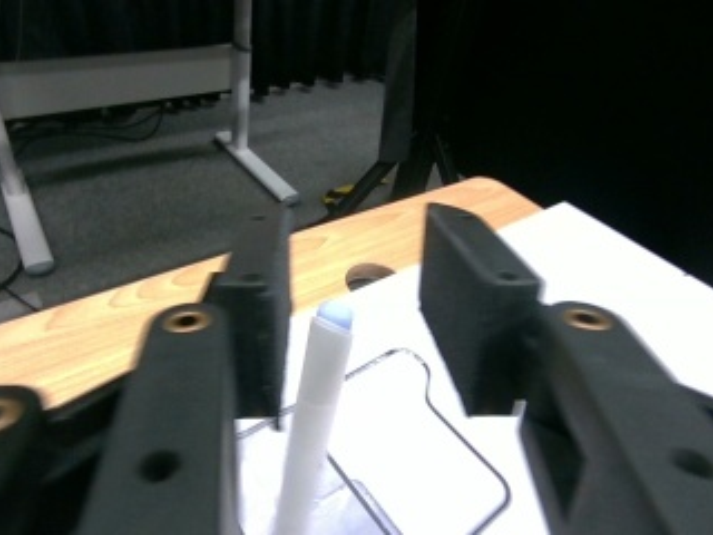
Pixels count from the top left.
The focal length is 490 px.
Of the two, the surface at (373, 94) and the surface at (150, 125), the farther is the surface at (373, 94).
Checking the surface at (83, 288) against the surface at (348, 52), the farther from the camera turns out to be the surface at (348, 52).
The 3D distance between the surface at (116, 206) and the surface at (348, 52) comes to 1.54 metres.
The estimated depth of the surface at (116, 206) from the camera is 1.43 metres.
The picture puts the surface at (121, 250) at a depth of 1.28 metres.
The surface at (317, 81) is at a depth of 2.52 metres.
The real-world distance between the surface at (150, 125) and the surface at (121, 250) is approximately 0.83 metres.
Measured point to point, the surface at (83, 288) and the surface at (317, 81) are 1.77 metres apart.
